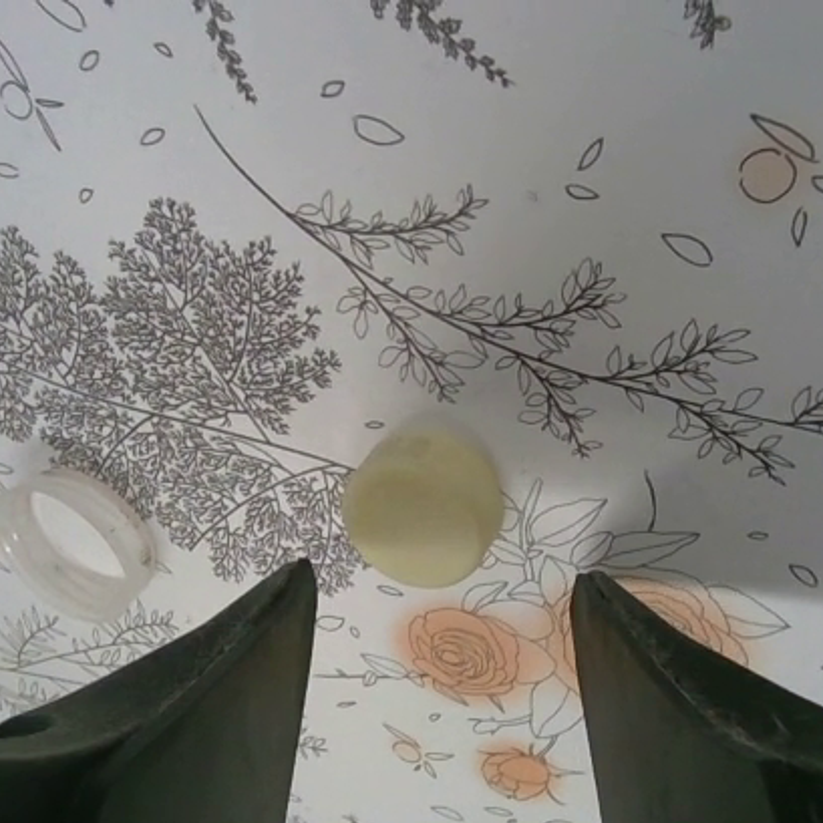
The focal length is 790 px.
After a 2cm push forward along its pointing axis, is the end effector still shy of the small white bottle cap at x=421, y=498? no
